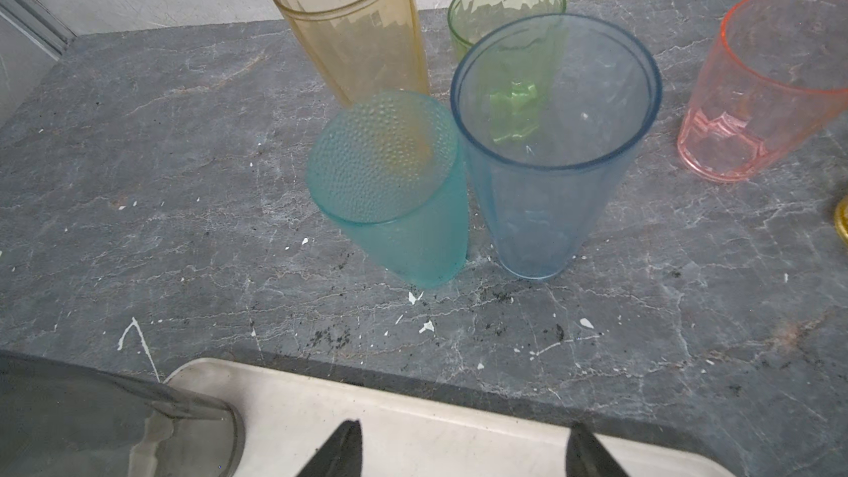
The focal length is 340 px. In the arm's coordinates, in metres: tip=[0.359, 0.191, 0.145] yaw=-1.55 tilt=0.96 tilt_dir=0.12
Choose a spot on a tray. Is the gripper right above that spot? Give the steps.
Tray: pixel (461, 470)
Going straight down, the gripper lands at: (488, 434)
Gap right in the picture ≈ -0.016 m
Gap up in the picture ≈ -0.019 m
Picture right, in the arm's axes = (cos(yaw), sin(yaw)) = (cos(-1.55), sin(-1.55)) = (0.021, -1.000)
Picture up, in the arm's axes = (-sin(yaw), cos(yaw)) = (1.000, 0.021)
Move = gap right · picture right + gap up · picture up = -0.016 · (0.021, -1.000) + (-0.019) · (1.000, 0.021) = (-0.019, 0.016) m
New position = tip + move = (0.359, 0.191) + (-0.019, 0.016) = (0.340, 0.207) m
Length of the move = √((-0.019)² + 0.016²) = 0.025 m
Lined up (within 0.02 m)? 0.025 ≥ 0.02, so no
